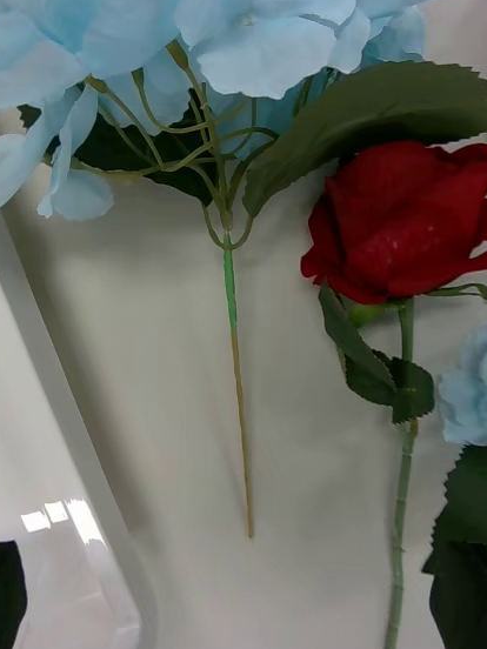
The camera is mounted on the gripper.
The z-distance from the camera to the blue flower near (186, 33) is 11.5 cm.
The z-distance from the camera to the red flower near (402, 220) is 17.9 cm.
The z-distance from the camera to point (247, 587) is 26.9 cm.
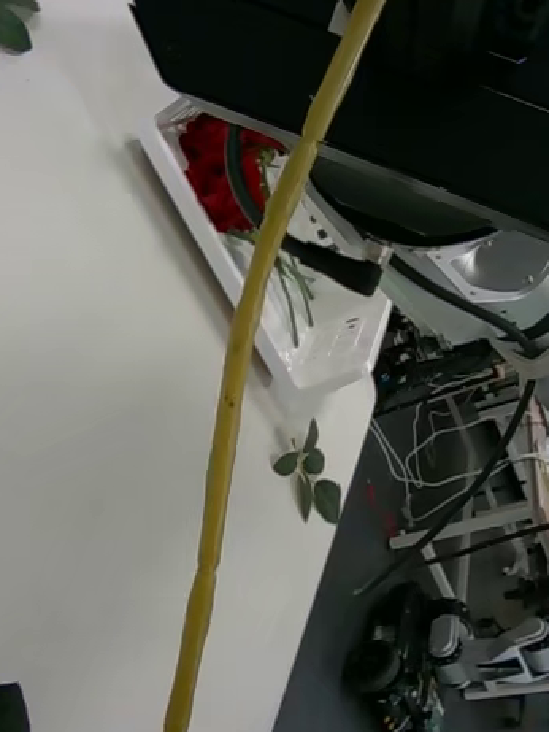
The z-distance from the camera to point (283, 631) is 59.7 cm.
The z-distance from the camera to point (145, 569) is 46.9 cm.
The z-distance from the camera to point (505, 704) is 364.6 cm.
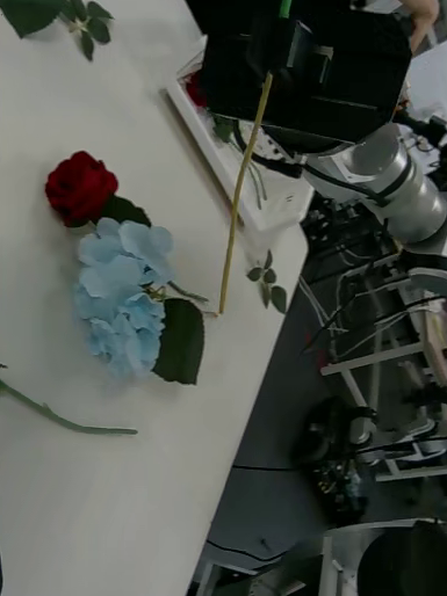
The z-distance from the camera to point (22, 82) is 53.1 cm.
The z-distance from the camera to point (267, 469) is 219.4 cm.
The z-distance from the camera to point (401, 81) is 25.3 cm.
